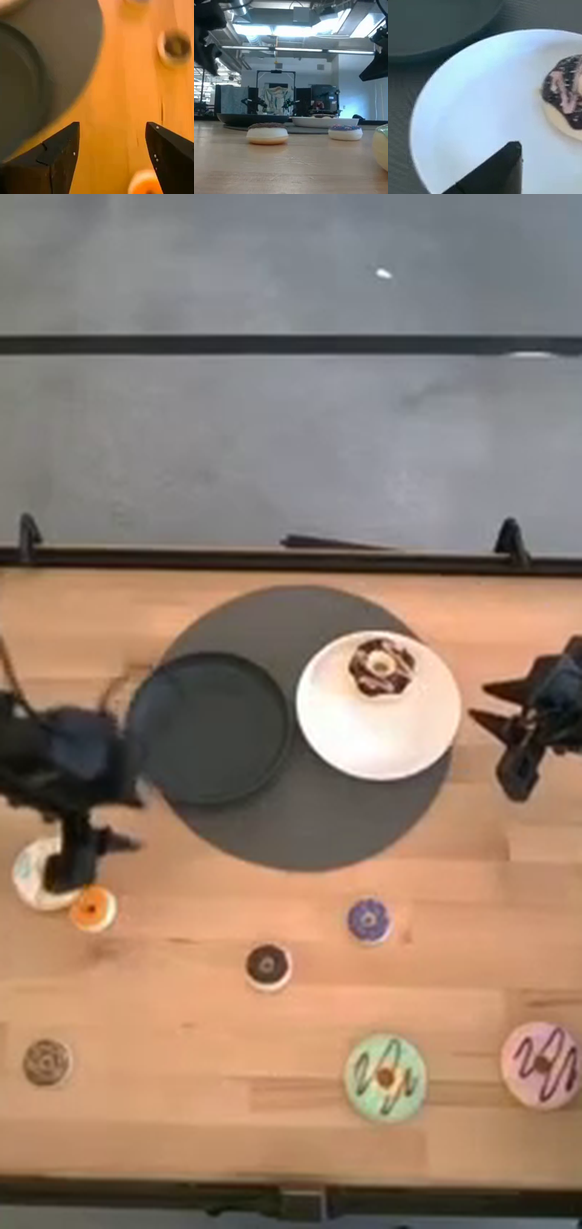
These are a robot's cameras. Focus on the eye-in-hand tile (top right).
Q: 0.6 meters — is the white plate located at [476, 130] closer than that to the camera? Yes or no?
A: yes
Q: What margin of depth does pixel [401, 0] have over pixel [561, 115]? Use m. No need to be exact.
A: 0.15
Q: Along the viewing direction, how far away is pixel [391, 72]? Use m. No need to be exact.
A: 0.33
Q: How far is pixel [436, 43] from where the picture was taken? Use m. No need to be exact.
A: 0.34
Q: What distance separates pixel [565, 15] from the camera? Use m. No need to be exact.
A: 0.36
